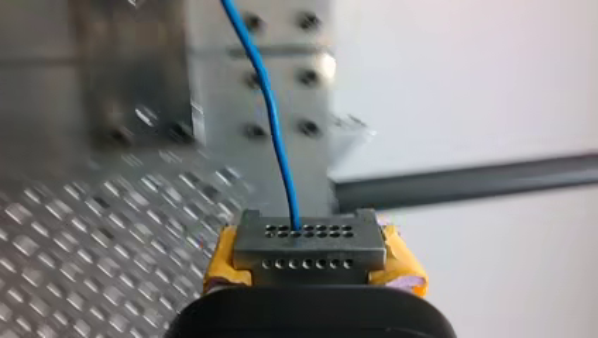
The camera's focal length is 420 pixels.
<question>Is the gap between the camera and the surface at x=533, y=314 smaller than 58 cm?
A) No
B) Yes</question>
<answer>B)</answer>
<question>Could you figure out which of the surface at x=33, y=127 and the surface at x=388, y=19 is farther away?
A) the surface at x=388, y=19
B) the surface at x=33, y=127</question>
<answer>A)</answer>
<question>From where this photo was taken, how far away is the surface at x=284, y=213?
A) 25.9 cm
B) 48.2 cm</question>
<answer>A)</answer>
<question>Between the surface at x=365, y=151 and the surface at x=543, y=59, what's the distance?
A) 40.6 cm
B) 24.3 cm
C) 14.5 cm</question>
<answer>C)</answer>
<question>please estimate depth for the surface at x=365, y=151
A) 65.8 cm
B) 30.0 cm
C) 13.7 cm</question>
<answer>B)</answer>
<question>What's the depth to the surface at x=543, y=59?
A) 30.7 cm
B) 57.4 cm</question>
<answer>A)</answer>
